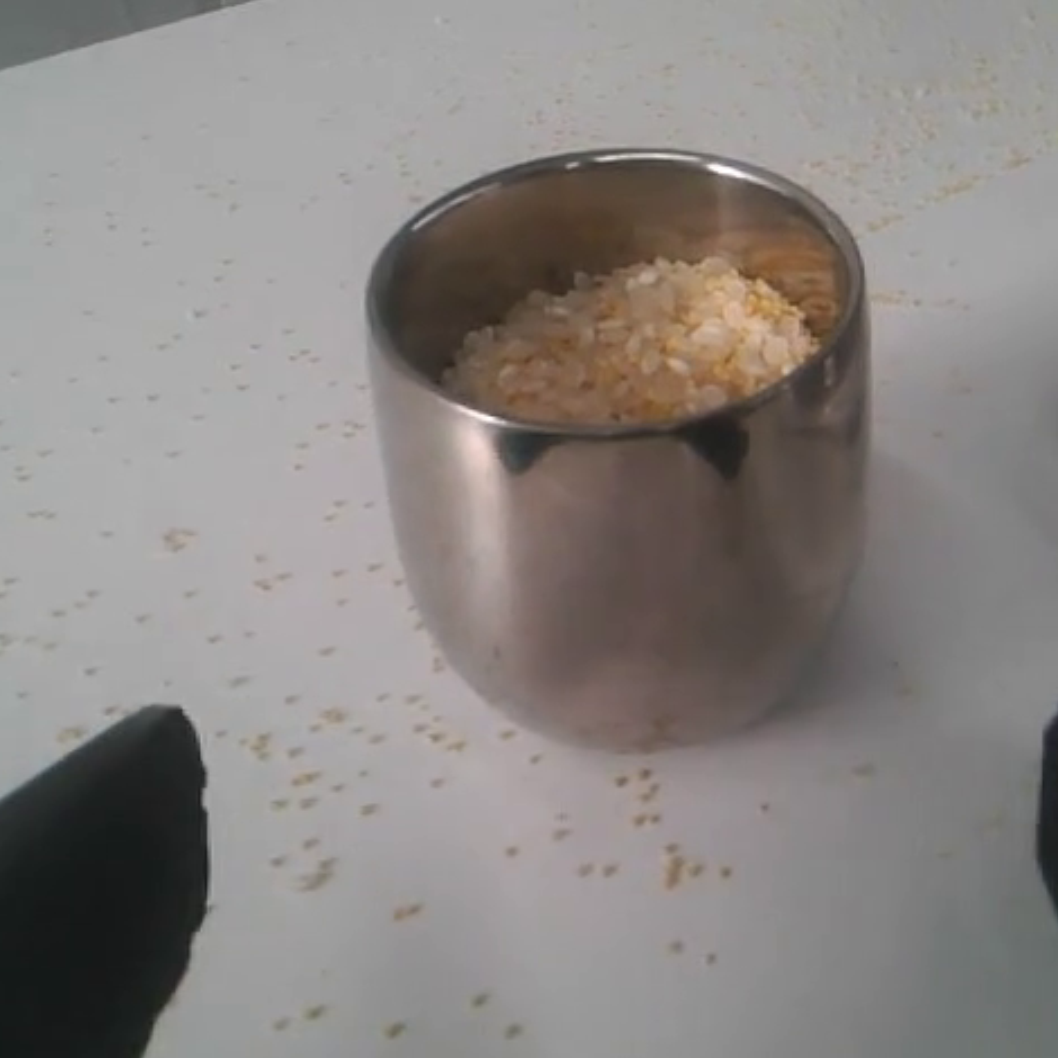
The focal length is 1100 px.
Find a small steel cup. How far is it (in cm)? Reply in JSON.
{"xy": [633, 586], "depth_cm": 14.5}
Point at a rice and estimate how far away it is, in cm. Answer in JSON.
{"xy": [662, 338], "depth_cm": 17.5}
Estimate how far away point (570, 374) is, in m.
0.174
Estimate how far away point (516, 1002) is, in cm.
15.4
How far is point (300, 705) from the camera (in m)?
0.193
